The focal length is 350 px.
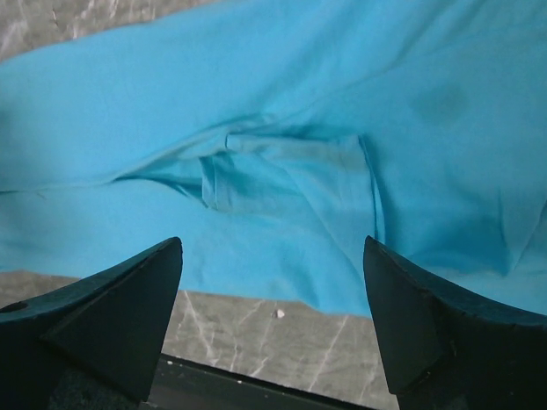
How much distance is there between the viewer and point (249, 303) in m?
0.282

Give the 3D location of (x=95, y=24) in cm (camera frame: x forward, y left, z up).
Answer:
(25.9, 13.3, 13.5)

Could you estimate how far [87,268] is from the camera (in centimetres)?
34.6

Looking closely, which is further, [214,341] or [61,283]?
[61,283]

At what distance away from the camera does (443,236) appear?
0.630ft

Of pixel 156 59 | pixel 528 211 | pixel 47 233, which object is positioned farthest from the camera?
pixel 47 233

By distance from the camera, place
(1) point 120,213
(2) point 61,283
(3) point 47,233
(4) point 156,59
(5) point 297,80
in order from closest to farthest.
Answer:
1. (5) point 297,80
2. (4) point 156,59
3. (1) point 120,213
4. (3) point 47,233
5. (2) point 61,283

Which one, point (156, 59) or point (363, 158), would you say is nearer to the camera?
point (363, 158)

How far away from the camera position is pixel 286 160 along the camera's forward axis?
0.713 ft

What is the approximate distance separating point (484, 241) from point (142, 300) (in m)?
0.170

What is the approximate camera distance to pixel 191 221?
27.7 centimetres

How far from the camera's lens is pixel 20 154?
339mm

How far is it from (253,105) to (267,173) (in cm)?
4.5

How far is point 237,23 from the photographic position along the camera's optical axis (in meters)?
0.214

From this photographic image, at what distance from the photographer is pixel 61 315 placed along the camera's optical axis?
7.2 centimetres

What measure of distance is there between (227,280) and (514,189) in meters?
0.203

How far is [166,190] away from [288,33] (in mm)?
149

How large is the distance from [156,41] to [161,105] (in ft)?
0.142

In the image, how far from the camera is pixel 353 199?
0.209 m

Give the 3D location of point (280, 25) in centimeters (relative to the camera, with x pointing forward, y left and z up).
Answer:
(20.5, -0.4, 10.8)

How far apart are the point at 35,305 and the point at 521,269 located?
20.9cm

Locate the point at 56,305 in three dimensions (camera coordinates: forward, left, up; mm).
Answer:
(78, 49, -23)

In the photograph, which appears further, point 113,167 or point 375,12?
point 113,167
